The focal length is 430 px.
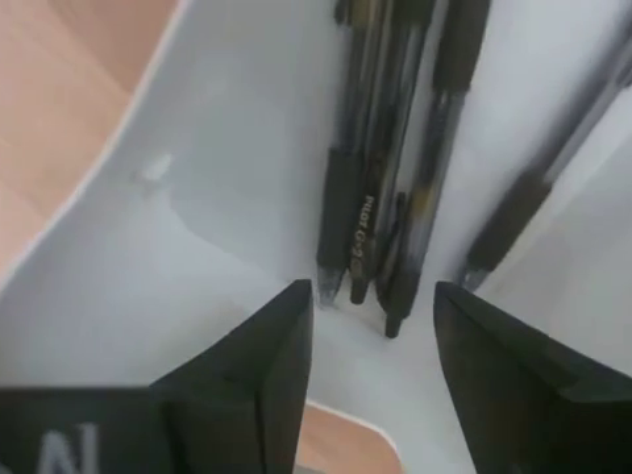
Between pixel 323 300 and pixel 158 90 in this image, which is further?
pixel 323 300

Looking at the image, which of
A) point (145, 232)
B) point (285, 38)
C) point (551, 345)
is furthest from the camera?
point (145, 232)

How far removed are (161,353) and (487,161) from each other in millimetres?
136

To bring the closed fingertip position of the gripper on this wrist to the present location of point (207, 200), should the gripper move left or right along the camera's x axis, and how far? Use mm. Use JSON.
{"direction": "left", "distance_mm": 52}

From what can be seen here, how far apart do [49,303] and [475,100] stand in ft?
0.521

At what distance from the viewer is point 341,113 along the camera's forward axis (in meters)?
0.129

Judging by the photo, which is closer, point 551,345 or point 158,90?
point 551,345

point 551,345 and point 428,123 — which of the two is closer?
point 551,345

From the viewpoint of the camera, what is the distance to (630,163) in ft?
0.453

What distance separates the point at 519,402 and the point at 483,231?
9.1 cm

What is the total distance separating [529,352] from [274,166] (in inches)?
3.74

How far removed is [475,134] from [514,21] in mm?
34

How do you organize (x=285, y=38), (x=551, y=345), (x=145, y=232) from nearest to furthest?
(x=551, y=345)
(x=285, y=38)
(x=145, y=232)

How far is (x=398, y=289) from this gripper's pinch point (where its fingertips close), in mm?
45

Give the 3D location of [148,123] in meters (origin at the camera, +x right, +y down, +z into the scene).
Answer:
(-0.050, -0.034, 0.130)

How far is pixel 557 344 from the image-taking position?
7.1 centimetres

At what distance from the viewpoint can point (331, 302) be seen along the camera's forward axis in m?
0.156

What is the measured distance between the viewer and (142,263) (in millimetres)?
150

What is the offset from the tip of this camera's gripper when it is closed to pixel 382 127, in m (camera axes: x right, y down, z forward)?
(0.004, -0.052, 0.021)

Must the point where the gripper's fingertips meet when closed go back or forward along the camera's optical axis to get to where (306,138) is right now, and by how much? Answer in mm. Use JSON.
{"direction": "forward", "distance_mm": 26}

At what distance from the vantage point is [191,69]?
0.408 feet

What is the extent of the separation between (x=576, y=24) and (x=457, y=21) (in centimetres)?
3.8

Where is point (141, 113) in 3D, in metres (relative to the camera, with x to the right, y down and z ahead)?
(-0.052, -0.037, 0.129)

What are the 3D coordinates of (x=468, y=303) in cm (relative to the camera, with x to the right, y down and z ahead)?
(3.3, 1.4, 9.0)

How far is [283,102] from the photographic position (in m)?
0.130

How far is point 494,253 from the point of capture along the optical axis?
152mm

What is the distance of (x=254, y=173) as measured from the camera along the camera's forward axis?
139 millimetres
